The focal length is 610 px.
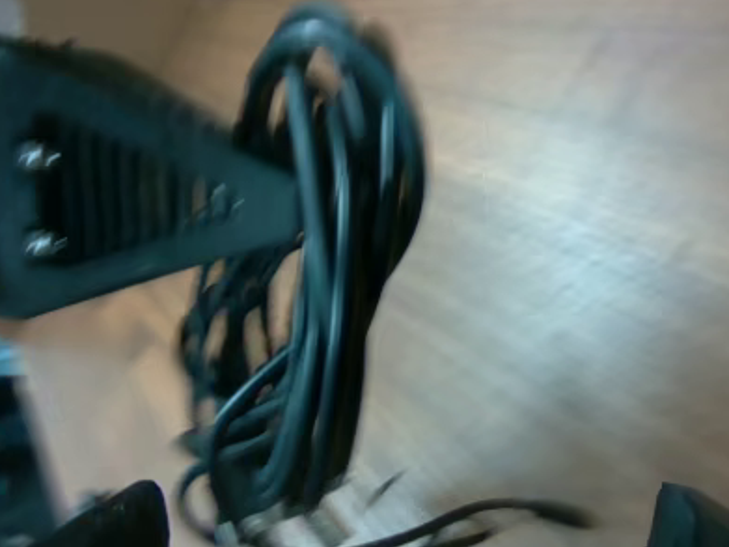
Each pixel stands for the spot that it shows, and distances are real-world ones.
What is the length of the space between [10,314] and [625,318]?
8.91 inches

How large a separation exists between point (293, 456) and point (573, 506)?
6.13 inches

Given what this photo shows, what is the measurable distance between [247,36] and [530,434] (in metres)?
0.525

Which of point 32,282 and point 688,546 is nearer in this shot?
point 688,546

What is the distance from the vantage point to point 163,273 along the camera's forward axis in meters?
0.152

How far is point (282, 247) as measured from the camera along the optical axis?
0.152m

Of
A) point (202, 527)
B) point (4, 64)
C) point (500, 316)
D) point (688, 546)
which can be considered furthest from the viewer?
point (202, 527)

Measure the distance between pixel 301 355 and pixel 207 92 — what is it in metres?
0.579

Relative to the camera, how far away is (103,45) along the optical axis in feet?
2.462

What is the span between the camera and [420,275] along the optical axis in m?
0.353

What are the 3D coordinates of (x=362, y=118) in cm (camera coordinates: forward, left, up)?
(13.7, 0.0, 3.4)

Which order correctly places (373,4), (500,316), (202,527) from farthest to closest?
(373,4) → (202,527) → (500,316)

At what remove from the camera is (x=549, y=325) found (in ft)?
0.927

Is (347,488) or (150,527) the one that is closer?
(150,527)

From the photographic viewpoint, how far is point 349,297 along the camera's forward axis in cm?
13.5

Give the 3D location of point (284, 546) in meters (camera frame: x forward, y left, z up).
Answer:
(0.355, 0.046, -0.160)

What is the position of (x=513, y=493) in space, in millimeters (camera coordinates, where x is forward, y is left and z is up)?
(266, -68, -100)

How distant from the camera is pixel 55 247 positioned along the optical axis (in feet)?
0.490

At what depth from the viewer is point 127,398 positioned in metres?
0.551

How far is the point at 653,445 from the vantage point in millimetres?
231

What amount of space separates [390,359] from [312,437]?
0.677 ft

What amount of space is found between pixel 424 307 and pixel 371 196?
0.211 metres

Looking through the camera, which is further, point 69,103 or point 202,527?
point 202,527
